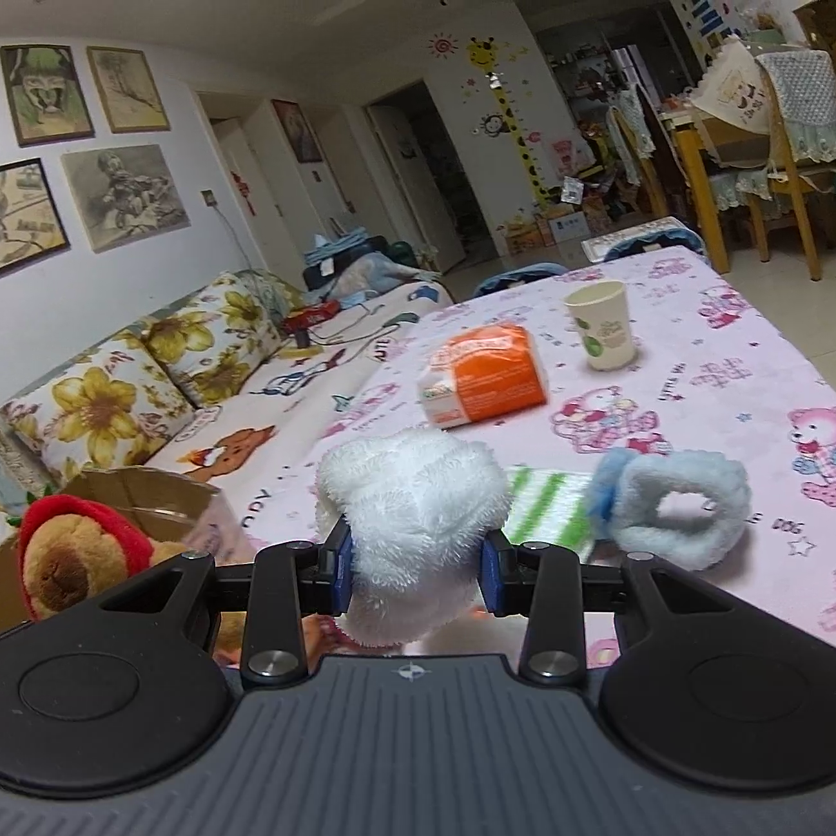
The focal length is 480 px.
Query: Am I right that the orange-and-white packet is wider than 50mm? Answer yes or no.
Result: yes
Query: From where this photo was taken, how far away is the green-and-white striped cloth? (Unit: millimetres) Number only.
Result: 284
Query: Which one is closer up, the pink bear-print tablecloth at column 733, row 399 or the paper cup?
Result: pink bear-print tablecloth
